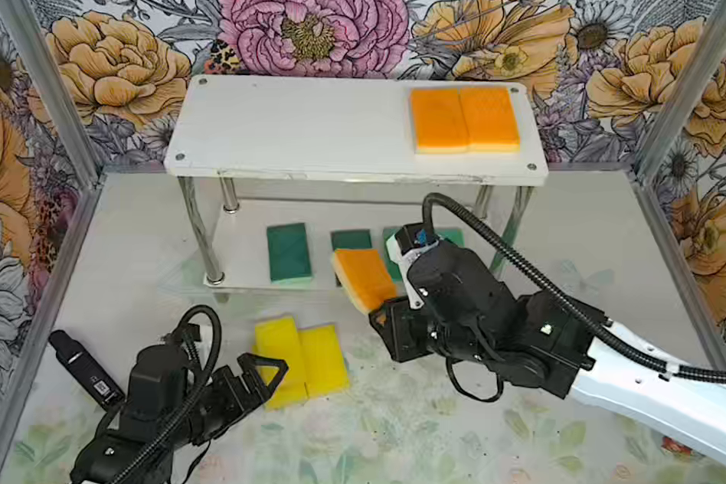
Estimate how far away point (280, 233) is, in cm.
100.9
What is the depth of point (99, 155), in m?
1.264
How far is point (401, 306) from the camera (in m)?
0.639
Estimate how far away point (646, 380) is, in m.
0.464
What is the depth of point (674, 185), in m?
1.198
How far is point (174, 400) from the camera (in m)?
0.648
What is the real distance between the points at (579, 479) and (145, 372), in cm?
62.8
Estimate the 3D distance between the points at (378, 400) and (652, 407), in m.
0.511
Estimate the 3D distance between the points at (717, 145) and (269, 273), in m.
0.838
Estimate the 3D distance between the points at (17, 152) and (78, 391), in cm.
43.0
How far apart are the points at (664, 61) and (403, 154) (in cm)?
63.9
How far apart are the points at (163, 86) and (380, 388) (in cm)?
69.8
